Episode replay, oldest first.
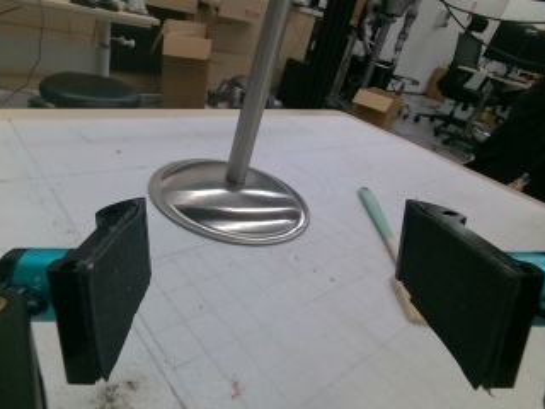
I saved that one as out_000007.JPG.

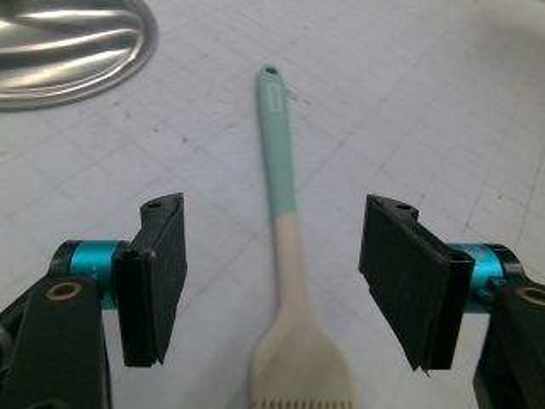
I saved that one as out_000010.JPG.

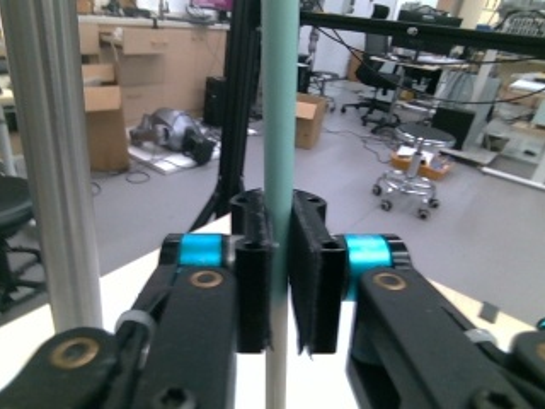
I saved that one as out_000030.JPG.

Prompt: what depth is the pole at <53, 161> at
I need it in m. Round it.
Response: 0.11 m

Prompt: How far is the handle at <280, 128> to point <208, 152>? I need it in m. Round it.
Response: 2.39 m

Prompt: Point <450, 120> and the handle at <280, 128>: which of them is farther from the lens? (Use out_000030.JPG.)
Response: point <450, 120>

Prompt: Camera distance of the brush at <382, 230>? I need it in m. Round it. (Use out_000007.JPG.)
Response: 0.36 m

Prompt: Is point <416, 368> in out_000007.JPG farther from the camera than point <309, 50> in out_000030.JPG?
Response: no

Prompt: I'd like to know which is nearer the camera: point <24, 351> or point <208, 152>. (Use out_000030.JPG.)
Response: point <24, 351>

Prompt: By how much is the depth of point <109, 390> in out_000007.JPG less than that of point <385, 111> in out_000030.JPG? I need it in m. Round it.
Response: 3.86 m

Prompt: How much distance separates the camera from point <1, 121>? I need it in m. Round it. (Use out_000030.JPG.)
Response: 1.53 m

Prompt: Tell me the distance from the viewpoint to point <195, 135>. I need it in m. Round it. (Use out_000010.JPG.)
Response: 0.18 m

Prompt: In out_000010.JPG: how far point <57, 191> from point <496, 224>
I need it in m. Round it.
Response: 0.20 m

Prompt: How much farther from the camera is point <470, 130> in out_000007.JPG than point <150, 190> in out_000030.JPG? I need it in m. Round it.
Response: 1.72 m

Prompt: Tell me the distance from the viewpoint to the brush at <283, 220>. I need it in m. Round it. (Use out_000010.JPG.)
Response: 0.16 m

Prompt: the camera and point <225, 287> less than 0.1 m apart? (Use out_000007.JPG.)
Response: no

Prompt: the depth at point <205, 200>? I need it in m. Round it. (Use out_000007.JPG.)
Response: 0.31 m

